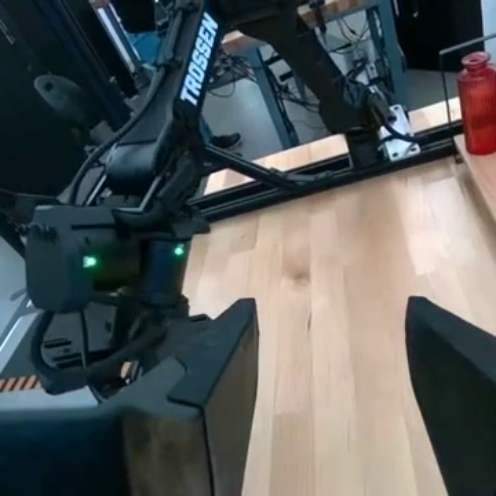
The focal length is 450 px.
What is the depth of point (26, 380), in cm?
189.1
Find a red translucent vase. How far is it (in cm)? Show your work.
Location: (478, 77)
Endpoints: (476, 52), (484, 153)
Apparent span = sqrt((484 - 476)^2 + (153 - 52)^2) = 101 px
Real span: about 13.4 cm
Distance = focal length * real span / apparent span = 450 * 13.4 / 101 = 59.7 cm
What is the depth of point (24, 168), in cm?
306.1
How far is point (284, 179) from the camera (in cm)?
78.0
